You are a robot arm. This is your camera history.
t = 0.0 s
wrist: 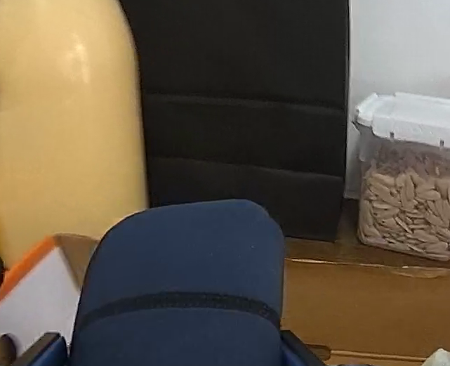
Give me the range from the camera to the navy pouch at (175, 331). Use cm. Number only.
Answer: 11.9
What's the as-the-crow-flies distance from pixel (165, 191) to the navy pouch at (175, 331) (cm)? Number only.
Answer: 40.4
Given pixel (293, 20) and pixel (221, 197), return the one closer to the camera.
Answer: pixel (293, 20)
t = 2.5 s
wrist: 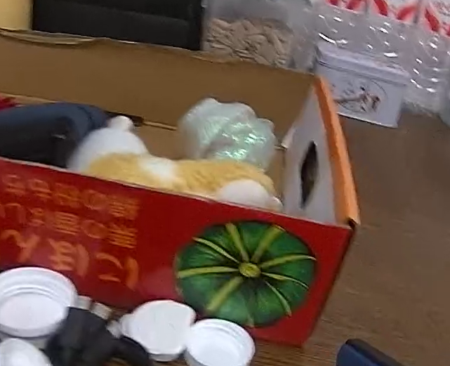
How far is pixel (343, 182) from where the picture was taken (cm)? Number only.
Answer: 23.7
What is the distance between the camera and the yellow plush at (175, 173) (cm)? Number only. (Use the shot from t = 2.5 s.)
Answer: 24.4
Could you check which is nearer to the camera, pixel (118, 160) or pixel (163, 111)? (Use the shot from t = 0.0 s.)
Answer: pixel (118, 160)
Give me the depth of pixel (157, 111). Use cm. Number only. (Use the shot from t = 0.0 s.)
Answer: 50.0
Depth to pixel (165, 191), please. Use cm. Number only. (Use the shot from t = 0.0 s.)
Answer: 52.0
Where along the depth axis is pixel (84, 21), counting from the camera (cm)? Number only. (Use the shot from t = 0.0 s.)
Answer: 36.4
